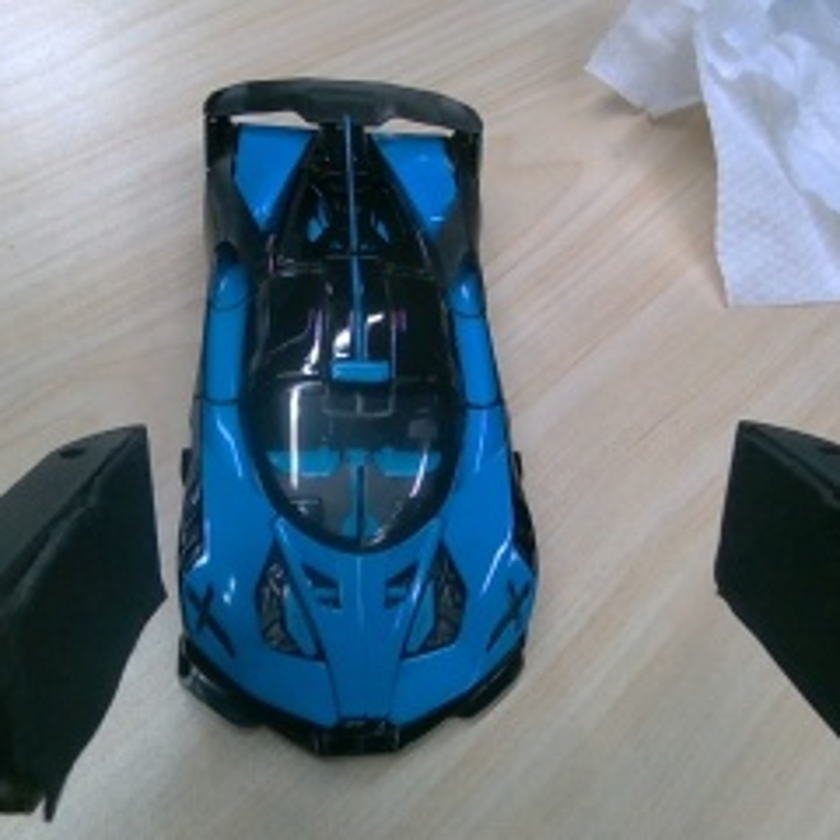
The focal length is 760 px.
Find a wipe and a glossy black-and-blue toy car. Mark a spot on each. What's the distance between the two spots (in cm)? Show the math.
Wipe: at (803, 82), depth ≈ 24.5 cm
Glossy black-and-blue toy car: at (362, 575), depth ≈ 13.8 cm
Offset across the image ≈ 19.9 cm
Depth offset = 24.5 - 13.8 = 10.7 cm
Total distance = √(offset across the image² + depth offset²) = √(19.9² + 10.7²) = 22.6 cm
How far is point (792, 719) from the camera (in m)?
0.158
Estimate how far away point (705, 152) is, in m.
0.247
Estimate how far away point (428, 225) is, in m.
0.176
